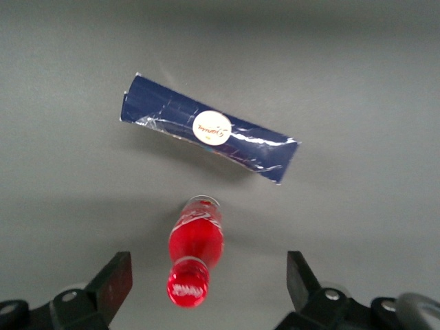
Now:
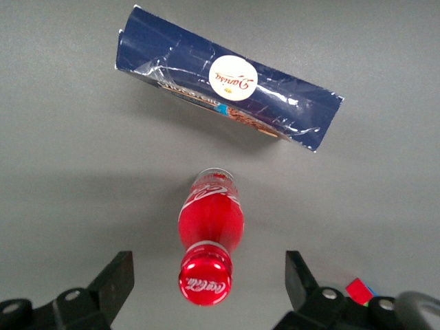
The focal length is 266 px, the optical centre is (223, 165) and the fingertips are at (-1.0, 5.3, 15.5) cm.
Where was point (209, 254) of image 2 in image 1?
[191, 267]
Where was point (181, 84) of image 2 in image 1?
[172, 132]
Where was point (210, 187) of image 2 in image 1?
[195, 213]
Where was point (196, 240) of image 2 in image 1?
[182, 256]
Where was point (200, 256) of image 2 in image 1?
[184, 269]
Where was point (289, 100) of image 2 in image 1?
[256, 145]
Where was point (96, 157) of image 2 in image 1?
[98, 185]
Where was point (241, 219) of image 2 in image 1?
[221, 240]
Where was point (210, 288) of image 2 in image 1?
[191, 293]
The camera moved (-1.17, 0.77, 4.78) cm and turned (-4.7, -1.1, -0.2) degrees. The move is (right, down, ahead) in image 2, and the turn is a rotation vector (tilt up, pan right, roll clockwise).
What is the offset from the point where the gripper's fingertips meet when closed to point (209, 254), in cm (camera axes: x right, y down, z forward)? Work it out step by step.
Match in image 1: (191, 267)
Lens distortion: small, but the parallax is too slight for a reliable depth
Depth by eye ≈ 14.2 cm
Right of the camera = (x - centre x) · depth / focal length = (209 - 223) · 14.2 / 266 = -0.7 cm
Down from the camera = (y - centre y) · depth / focal length = (254 - 165) · 14.2 / 266 = 4.8 cm
Offset = (right, down, depth) - fingertips = (-0.7, 4.8, 14.2) - (-1.0, 5.3, 15.5) = (0.3, -0.5, -1.3) cm
Would the fingertips close on that exact spot? yes
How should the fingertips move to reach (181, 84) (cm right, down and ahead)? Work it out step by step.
Match in image 1: (172, 132)
Lens distortion: small
With the camera's turn undone = (172, 132) rotated by (4.7, 1.1, 0.2) degrees = (177, 110)
Disparity in y = 110 - 84 = 26 px
Pixels from centre = 110 - 165 = -55 px
Depth = (focal length · move down - pixels from centre · move ahead) / disparity = (266 · 0.77 - (-55) · 4.78) / 26 = (204.82 - (-262.9)) / 26 = 467.72 / 26 = 18.0 cm
Right of the camera = (x - centre x) · depth / focal length = (181 - 223) · 18.0 / 266 = -2.8 cm
Down from the camera = (y - centre y) · depth / focal length = (84 - 165) · 18.0 / 266 = -5.5 cm
Offset = (right, down, depth) - fingertips = (-2.8, -5.5, 18.0) - (-1.0, 5.3, 15.5) = (-1.8, -10.8, 2.5) cm
Would the fingertips close on that exact spot? no
